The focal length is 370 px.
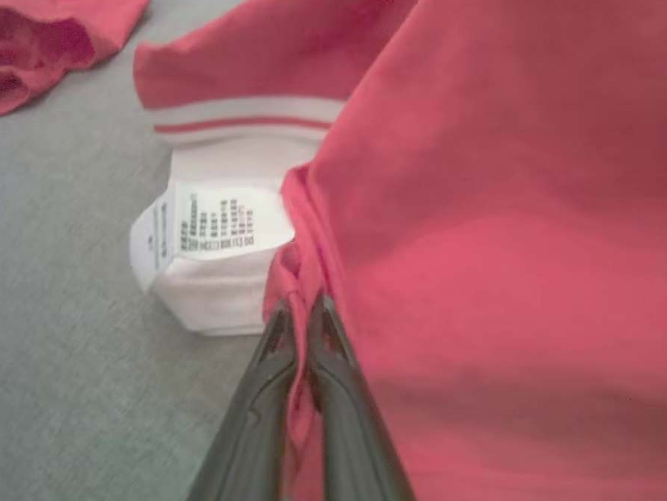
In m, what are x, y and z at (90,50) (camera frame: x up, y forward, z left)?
(0.128, 0.225, 0.154)

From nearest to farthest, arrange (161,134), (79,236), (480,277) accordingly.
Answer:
1. (480,277)
2. (79,236)
3. (161,134)

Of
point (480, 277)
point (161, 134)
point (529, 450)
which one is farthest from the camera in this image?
point (161, 134)

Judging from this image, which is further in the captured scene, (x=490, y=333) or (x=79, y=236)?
(x=79, y=236)

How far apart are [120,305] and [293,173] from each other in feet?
0.263

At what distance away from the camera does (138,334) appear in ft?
0.398

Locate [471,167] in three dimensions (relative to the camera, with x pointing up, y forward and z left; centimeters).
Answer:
(2.6, 12.4, -4.4)

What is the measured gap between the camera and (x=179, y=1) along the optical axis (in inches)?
12.65

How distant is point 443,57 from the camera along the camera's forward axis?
0.383 feet

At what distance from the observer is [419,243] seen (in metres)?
0.127

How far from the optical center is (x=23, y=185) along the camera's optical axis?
0.551 ft

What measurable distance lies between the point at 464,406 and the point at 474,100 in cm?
9.1

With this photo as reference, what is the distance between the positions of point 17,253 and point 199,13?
0.807ft

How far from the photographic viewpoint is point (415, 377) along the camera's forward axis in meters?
0.104

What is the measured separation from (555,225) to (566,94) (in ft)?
0.130

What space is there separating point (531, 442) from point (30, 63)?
1.095ft

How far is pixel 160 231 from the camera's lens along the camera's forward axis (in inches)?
4.07

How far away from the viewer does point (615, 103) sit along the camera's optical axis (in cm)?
11.6

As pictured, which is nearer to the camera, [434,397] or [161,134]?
[434,397]

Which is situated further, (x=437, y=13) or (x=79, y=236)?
(x=79, y=236)

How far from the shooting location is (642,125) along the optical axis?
116 millimetres

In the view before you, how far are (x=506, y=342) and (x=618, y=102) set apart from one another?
77 mm

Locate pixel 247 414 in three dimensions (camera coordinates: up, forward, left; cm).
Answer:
(-3.0, 6.5, 1.6)
